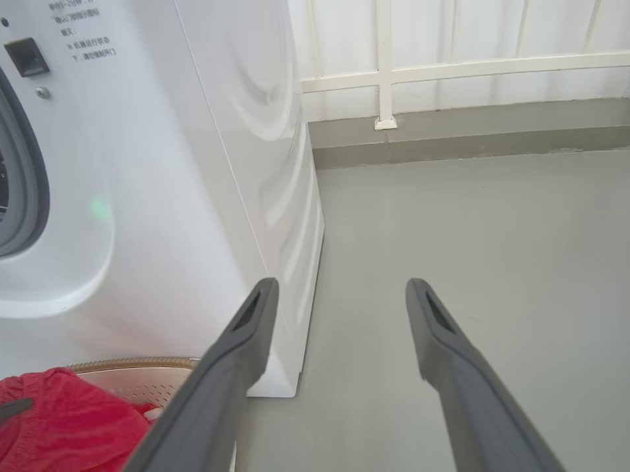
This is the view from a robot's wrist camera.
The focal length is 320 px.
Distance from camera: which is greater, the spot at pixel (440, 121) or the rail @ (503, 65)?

the spot at pixel (440, 121)

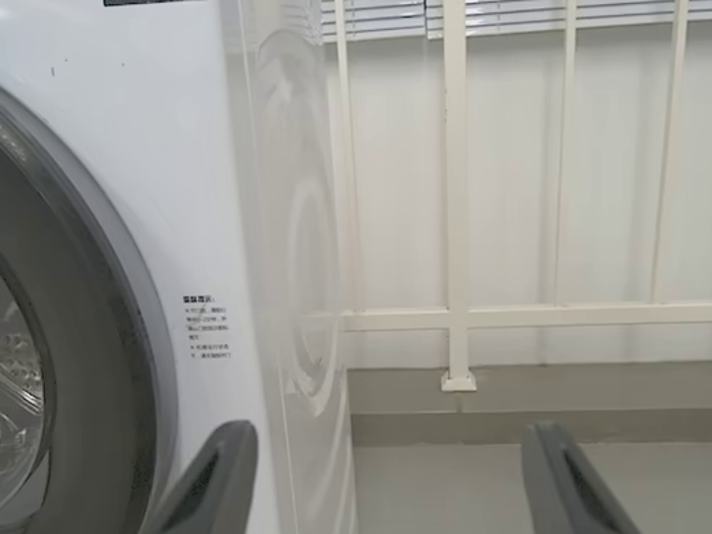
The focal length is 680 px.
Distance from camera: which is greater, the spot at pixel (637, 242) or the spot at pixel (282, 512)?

the spot at pixel (637, 242)

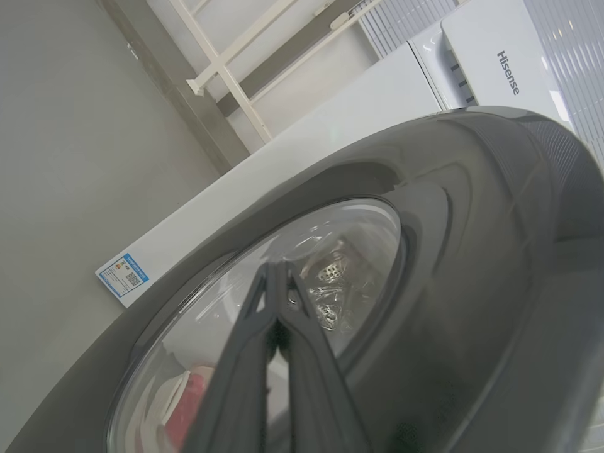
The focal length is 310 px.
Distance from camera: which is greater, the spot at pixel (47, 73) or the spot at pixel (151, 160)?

the spot at pixel (151, 160)

